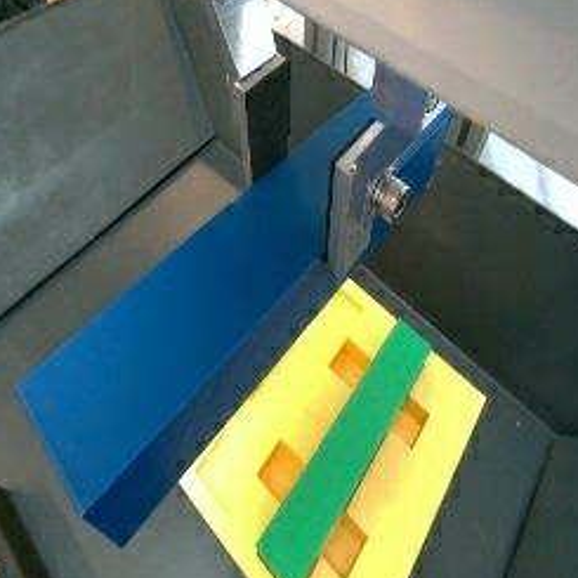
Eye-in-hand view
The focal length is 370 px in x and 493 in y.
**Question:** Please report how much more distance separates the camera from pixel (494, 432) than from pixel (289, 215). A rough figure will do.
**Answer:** It's 24 centimeters farther away.

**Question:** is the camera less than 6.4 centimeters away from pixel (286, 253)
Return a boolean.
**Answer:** false

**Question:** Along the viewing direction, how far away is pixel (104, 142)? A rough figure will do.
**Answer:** The depth is 49 centimeters.

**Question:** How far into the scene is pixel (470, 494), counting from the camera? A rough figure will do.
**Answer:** Close to 36 centimeters.

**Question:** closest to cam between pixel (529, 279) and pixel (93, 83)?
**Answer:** Pixel (529, 279) sits closer.

